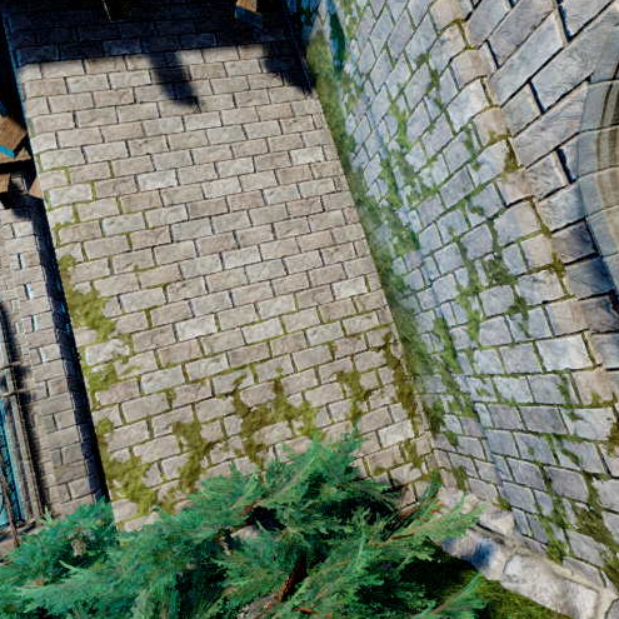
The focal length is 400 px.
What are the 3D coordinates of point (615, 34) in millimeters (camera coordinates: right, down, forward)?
(1163, -1051, 1629)

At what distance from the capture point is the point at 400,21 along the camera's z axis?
2.71 meters

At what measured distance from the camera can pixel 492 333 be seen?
2655mm

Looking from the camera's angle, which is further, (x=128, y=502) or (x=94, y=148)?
(x=94, y=148)

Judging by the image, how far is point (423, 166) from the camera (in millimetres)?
2860

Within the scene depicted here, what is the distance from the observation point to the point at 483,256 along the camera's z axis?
256cm

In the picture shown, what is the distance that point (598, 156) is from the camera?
1807 millimetres

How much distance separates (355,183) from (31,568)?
4823mm

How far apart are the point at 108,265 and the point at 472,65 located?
3.19 m

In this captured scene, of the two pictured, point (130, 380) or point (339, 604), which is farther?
point (130, 380)

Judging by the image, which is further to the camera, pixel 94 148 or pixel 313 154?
pixel 313 154

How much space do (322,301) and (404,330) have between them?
2.83ft

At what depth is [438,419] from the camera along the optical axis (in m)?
3.88

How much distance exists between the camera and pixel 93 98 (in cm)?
385

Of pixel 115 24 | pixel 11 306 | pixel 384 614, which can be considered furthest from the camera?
pixel 11 306

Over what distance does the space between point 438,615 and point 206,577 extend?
1390 millimetres

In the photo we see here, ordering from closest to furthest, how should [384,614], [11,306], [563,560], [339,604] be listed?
[339,604] → [384,614] → [563,560] → [11,306]

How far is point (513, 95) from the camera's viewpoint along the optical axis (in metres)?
2.23

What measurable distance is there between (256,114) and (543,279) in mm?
3368

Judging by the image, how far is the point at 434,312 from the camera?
352 cm

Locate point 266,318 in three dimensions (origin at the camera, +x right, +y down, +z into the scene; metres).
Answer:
(-0.43, 0.09, 3.88)

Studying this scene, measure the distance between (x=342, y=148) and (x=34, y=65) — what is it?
3.15 meters

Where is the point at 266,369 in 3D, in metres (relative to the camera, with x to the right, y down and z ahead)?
(-0.42, 0.57, 3.78)
